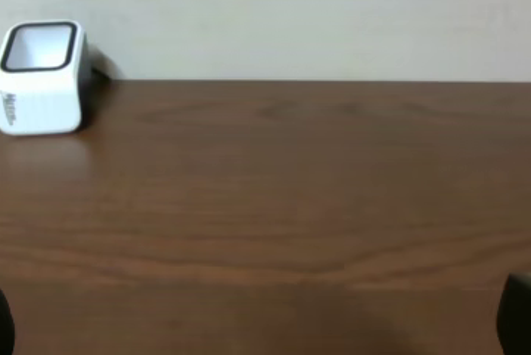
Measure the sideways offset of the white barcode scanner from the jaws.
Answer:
Left 20.6 cm
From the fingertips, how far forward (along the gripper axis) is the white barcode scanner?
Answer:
38.2 cm
